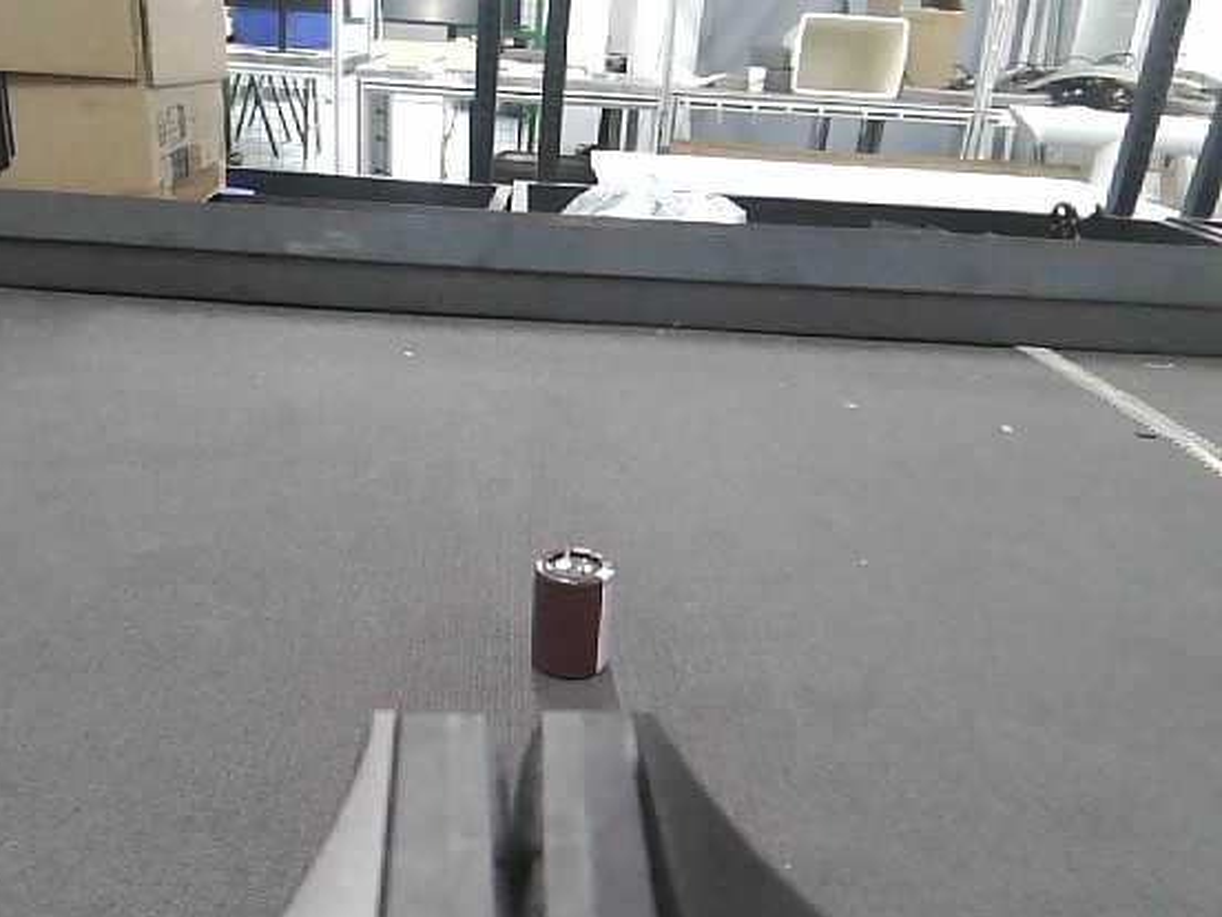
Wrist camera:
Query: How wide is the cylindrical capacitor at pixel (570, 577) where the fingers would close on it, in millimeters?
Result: Around 28 millimeters.
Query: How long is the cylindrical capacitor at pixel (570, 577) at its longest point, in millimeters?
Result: Around 50 millimeters.
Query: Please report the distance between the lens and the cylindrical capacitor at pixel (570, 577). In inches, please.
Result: Around 15.6 inches.
